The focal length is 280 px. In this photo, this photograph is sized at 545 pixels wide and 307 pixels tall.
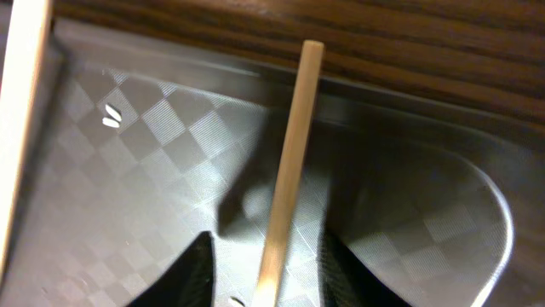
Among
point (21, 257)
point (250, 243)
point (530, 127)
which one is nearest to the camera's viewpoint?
point (530, 127)

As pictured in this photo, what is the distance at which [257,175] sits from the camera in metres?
0.10

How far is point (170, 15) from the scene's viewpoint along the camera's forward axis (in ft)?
0.28

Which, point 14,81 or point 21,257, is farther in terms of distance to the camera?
point 21,257

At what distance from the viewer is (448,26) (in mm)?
74

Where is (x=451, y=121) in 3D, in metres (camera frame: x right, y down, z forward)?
(0.052, -0.009, 0.078)

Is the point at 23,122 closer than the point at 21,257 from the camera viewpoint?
Yes

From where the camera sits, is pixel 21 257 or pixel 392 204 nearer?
pixel 392 204

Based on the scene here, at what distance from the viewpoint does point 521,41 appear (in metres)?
0.07

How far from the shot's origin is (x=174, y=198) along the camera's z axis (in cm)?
10.5

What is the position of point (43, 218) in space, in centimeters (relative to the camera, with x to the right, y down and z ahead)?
(-10.2, 3.0, 12.3)

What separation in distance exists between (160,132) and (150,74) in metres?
0.02

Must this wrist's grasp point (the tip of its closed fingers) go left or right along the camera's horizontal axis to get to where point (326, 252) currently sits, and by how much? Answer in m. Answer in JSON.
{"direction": "right", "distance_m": 0.020}

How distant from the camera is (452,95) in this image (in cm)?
7.8

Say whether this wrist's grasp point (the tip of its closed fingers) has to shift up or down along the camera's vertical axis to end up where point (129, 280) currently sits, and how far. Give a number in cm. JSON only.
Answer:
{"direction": "down", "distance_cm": 2.4}

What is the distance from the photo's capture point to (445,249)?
91 millimetres

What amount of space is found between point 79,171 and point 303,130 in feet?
0.31

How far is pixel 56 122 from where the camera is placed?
105 millimetres

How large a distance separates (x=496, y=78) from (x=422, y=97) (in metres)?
0.02

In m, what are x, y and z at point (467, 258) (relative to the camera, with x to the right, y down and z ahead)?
(0.065, 0.035, 0.090)

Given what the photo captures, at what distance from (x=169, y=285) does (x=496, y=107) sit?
98 mm

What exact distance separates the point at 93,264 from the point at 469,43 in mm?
167

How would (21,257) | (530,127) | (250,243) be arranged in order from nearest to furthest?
(530,127), (250,243), (21,257)

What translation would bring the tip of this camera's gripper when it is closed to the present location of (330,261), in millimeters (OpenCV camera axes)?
(20, 1, -4)

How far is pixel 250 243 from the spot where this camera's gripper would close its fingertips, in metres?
0.01

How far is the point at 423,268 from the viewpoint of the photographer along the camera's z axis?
0.10 m
